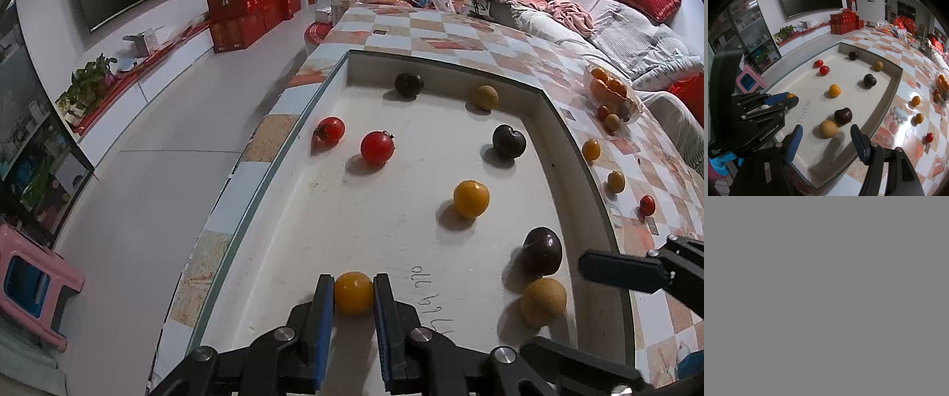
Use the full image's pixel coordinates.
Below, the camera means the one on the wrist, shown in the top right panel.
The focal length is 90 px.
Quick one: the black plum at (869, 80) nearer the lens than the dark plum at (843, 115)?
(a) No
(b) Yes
(a) No
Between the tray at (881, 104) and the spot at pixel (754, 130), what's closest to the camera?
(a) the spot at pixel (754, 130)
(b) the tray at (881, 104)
(a) the spot at pixel (754, 130)
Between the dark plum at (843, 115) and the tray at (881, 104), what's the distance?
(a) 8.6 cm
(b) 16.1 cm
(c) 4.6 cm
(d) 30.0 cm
(a) 8.6 cm
